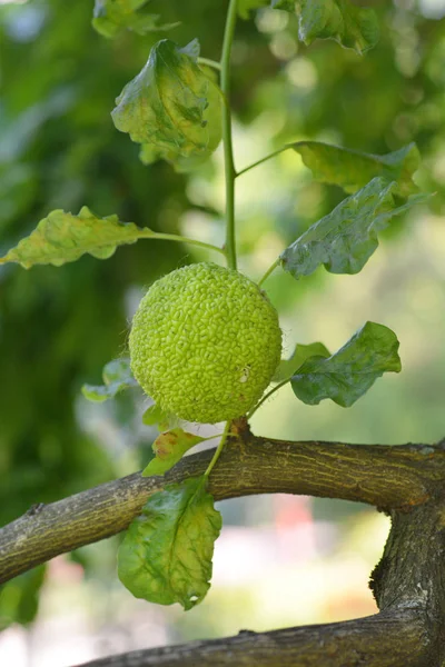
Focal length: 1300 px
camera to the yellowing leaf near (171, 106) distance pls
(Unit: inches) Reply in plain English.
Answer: Seen from the camera, the yellowing leaf near (171, 106) lies at a depth of 33.1 inches.
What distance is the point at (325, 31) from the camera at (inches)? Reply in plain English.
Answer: The image puts the point at (325, 31) at a depth of 33.2 inches.
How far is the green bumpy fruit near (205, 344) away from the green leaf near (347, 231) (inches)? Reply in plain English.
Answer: The 3D distance between the green bumpy fruit near (205, 344) and the green leaf near (347, 231) comes to 4.6 inches.
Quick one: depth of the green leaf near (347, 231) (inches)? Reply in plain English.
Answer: The green leaf near (347, 231) sits 32.9 inches from the camera.
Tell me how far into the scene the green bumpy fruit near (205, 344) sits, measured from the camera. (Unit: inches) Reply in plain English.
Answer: In camera coordinates, the green bumpy fruit near (205, 344) has a depth of 32.6 inches.
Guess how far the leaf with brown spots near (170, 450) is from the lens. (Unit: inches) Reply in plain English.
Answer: In this image, the depth of the leaf with brown spots near (170, 450) is roughly 33.9 inches.
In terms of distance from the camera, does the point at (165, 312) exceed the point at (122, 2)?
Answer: no
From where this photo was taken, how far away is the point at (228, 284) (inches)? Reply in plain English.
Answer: The camera is separated from the point at (228, 284) by 33.3 inches.
